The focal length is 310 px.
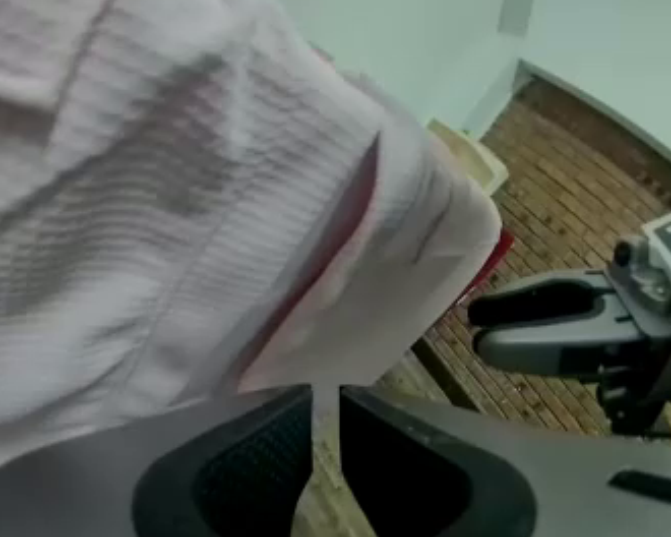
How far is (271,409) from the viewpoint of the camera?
0.087 metres

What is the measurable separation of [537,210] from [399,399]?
1446 millimetres

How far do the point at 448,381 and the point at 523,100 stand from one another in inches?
56.08

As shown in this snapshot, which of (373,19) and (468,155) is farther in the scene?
(373,19)

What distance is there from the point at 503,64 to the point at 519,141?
0.364 metres

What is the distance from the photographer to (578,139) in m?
1.084

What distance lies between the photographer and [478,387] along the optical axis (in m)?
1.368

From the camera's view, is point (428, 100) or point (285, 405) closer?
point (285, 405)

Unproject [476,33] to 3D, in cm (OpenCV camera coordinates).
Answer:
(63.2, -101.8, 106.1)

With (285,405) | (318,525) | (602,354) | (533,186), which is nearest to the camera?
(285,405)

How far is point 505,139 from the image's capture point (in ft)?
4.230

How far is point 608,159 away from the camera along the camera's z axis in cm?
101.0

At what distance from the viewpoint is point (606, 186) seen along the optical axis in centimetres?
102.4

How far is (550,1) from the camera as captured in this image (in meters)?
0.884

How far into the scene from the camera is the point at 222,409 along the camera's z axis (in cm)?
8.4

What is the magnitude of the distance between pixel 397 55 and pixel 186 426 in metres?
1.240

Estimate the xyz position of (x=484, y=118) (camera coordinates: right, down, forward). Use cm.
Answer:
(71.6, -69.8, 127.8)

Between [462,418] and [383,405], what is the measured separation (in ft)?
0.078

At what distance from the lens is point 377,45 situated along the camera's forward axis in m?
0.892

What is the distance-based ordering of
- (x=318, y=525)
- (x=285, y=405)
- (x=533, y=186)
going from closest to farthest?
(x=285, y=405)
(x=318, y=525)
(x=533, y=186)

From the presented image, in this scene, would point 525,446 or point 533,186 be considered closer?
point 525,446

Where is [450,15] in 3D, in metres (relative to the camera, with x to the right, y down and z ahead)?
(0.456, -0.972, 0.928)

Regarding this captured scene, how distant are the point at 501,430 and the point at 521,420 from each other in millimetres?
1557
